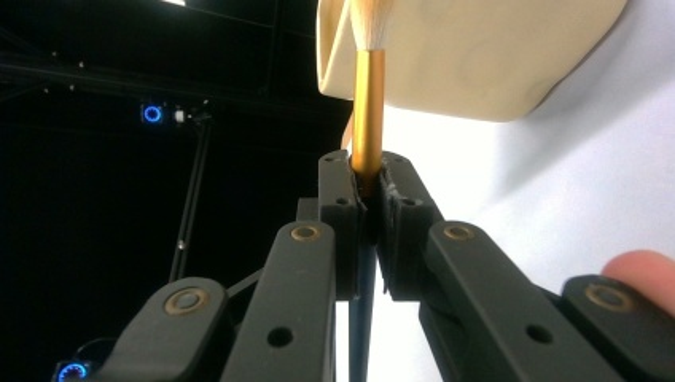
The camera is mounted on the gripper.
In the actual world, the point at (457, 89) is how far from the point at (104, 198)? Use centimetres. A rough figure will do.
approx 138 centimetres
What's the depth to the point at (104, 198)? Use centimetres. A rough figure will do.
The point at (104, 198) sits about 122 centimetres away.
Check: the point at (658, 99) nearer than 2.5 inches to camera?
no
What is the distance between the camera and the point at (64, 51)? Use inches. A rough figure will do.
It's roughly 48 inches from the lens.
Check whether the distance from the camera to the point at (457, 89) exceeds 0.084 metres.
yes
